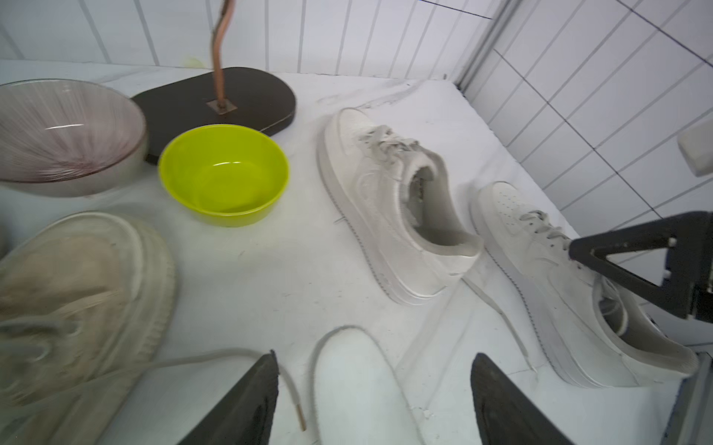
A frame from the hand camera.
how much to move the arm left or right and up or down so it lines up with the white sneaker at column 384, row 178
Right: 1.8 centimetres, then up: 1.2 centimetres.
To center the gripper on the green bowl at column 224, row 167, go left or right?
Left.
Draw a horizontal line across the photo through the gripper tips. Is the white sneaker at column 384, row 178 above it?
Yes.
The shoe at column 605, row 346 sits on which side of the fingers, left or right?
Right.
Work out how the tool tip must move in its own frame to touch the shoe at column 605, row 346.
Right: 24.8 centimetres, then down: 13.7 centimetres, then forward: 11.5 centimetres.
